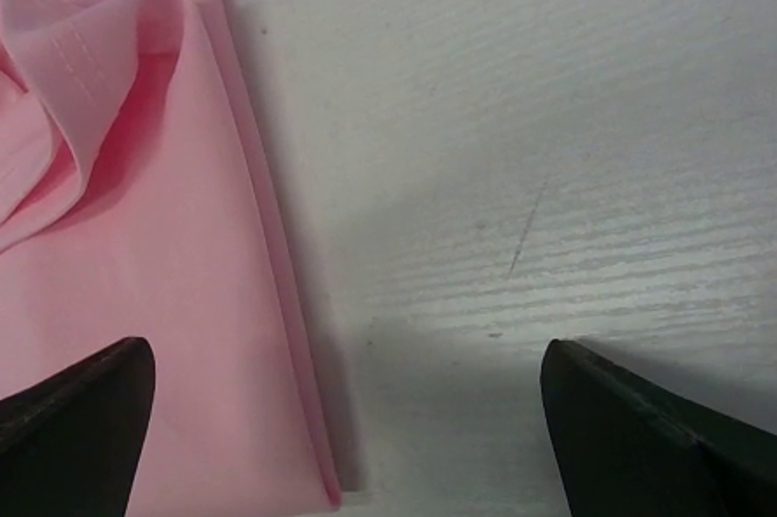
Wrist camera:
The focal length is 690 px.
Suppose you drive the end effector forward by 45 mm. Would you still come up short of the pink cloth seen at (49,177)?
yep
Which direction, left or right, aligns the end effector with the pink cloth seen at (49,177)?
left
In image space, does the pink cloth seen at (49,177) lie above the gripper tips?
yep
